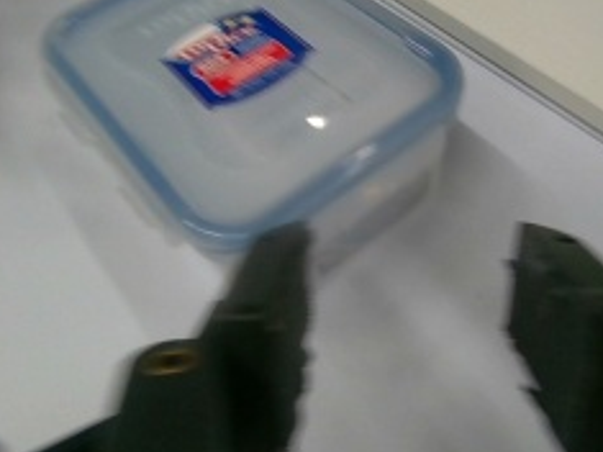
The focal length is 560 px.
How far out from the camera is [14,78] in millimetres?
266

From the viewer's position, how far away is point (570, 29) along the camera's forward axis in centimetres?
20.7

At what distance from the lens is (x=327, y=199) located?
0.454 ft

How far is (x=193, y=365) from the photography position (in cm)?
7.1

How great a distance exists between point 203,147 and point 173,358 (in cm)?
8.7

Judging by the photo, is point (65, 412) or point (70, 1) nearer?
point (65, 412)

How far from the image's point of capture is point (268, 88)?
158 mm

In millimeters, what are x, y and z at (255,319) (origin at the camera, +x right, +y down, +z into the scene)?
(-6, 12, 75)

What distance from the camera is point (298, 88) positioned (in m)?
0.157

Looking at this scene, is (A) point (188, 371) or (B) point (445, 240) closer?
(A) point (188, 371)

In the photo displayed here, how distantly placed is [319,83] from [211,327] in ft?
0.323

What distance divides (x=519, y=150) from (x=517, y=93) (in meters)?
0.029

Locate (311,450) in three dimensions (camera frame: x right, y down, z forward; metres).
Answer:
(0.003, 0.061, 0.150)

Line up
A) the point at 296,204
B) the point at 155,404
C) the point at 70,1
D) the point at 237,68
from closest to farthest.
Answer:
the point at 155,404 → the point at 296,204 → the point at 237,68 → the point at 70,1

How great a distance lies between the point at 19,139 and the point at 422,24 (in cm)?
17.6

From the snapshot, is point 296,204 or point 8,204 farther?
point 8,204

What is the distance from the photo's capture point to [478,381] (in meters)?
0.153

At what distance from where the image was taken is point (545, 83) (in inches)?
7.80

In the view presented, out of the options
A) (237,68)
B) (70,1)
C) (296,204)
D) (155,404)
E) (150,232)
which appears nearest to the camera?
(155,404)

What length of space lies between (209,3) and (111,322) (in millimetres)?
108

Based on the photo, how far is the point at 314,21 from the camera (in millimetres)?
173

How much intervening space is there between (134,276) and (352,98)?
0.096m

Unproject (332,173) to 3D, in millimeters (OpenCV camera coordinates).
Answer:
(8, -13, 140)
